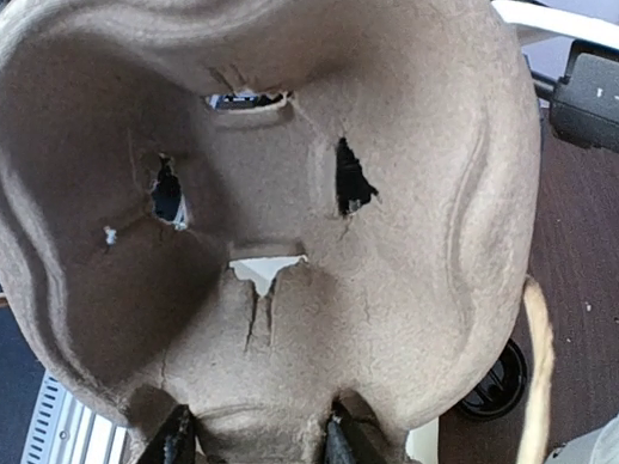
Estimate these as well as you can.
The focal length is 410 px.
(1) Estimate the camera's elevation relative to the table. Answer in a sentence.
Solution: The camera is at 417 millimeters.
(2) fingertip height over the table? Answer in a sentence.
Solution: The tips are 312 millimeters up.
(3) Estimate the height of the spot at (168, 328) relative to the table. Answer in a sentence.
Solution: It's 322 millimeters up.
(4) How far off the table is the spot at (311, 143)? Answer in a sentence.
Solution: It's 346 millimeters up.
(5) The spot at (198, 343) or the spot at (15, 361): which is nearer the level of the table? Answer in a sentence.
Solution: It's the spot at (15, 361).
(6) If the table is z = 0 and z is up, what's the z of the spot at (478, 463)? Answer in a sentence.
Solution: Its height is 0 millimeters.
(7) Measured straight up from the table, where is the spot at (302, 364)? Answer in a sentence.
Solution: It's 323 millimeters up.
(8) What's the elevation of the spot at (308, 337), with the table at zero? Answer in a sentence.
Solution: It's 322 millimeters up.
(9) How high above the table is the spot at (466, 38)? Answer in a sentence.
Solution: Its height is 387 millimeters.
